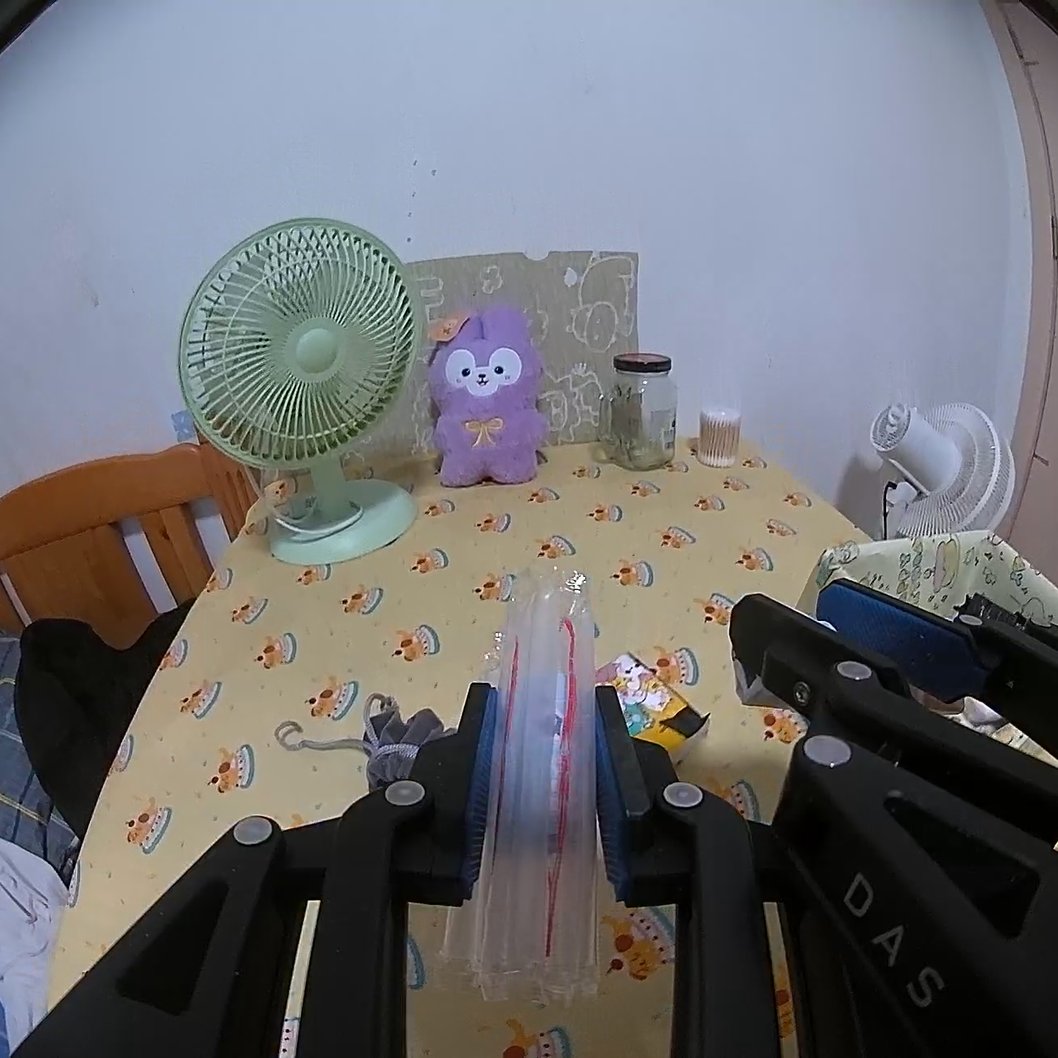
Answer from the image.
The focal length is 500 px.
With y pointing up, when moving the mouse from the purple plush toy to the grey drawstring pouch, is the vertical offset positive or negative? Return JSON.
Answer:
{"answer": "negative"}
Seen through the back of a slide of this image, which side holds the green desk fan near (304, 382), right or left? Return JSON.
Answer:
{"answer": "right"}
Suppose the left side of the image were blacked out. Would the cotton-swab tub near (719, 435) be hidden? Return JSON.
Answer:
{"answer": "no"}
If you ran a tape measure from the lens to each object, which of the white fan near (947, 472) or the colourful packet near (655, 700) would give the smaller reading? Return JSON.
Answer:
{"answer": "the colourful packet"}
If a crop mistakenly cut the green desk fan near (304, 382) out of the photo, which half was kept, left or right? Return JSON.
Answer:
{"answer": "right"}
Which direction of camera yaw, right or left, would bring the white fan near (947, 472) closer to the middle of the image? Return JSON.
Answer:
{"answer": "right"}
